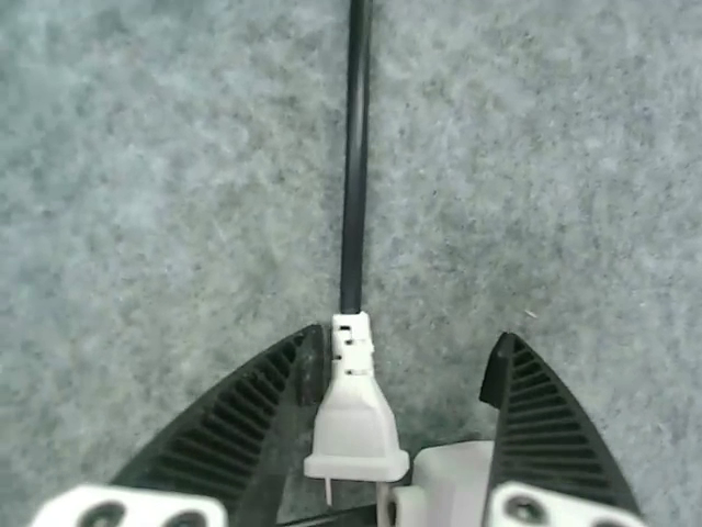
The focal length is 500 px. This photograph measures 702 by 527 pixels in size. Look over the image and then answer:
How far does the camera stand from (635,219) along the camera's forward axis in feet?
0.49

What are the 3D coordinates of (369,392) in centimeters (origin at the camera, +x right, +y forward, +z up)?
(0.5, 11.4, -3.1)

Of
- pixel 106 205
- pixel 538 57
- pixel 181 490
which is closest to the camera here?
pixel 181 490

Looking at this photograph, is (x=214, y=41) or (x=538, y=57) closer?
(x=214, y=41)

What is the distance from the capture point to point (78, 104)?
0.11 meters

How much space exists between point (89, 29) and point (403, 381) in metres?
0.11

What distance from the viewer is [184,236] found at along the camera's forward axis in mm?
116

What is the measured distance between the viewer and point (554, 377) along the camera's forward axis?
0.11 metres

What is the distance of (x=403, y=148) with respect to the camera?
12.7 cm

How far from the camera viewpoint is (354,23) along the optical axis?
0.12 m

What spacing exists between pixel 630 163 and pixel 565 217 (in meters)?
0.03

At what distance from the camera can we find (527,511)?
0.243ft

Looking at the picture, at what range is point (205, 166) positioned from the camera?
116 mm

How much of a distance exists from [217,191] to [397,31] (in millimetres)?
60

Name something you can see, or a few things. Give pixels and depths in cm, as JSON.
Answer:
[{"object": "white two-prong plug", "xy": [351, 412], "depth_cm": 11.3}]

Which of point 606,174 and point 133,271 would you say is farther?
point 606,174

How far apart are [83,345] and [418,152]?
3.62 inches

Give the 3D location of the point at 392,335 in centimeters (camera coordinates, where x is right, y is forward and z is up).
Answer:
(1.2, 13.1, -2.0)
